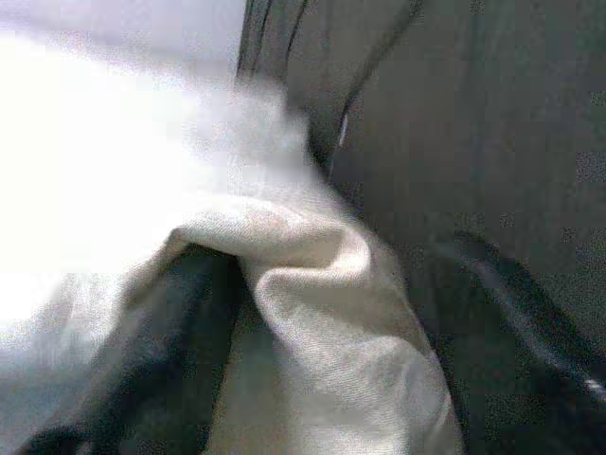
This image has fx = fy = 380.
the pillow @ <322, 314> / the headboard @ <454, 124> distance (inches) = 7
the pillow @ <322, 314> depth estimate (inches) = 3
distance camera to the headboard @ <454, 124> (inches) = 9
